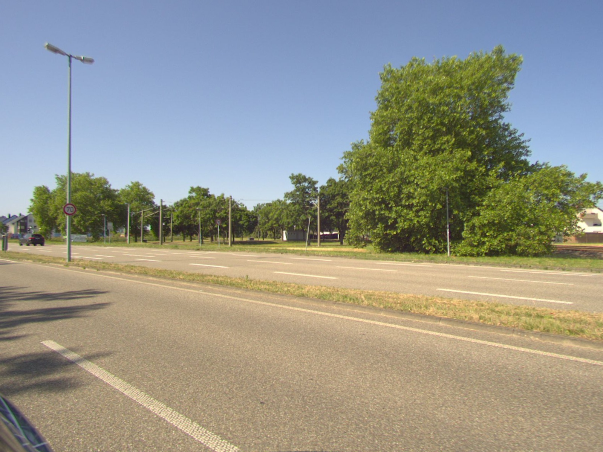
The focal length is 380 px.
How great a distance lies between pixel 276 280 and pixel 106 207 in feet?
253

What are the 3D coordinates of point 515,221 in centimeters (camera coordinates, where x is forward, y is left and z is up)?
(2441, -1406, 30)

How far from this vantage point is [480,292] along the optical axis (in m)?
9.87

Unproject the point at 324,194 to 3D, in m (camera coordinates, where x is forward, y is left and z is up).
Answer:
(67.55, -4.23, 5.55)

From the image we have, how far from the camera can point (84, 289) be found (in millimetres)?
10132

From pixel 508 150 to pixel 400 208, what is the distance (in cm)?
1058

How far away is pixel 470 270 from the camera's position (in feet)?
56.3

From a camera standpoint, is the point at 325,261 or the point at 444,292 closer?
the point at 444,292

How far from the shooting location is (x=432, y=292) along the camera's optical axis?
33.0 ft

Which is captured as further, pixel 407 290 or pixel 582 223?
pixel 582 223

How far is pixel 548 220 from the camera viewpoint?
1174 inches

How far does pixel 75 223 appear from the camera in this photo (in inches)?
2975

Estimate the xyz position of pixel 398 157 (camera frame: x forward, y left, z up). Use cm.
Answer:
(2730, -707, 487)

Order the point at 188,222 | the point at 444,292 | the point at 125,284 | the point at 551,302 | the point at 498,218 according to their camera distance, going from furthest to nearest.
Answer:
the point at 188,222 > the point at 498,218 > the point at 125,284 > the point at 444,292 > the point at 551,302

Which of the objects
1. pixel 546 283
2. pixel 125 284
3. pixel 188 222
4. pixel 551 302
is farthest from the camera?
pixel 188 222

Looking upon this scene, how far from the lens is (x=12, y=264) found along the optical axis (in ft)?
63.1

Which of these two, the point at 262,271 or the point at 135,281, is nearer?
the point at 135,281

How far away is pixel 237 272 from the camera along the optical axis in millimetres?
15520

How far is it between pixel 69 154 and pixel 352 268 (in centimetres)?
1505

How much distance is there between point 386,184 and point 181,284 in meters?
20.4

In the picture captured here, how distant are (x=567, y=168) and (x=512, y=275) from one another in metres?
19.3

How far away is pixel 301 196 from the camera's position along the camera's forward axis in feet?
208

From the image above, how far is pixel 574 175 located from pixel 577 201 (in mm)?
4506
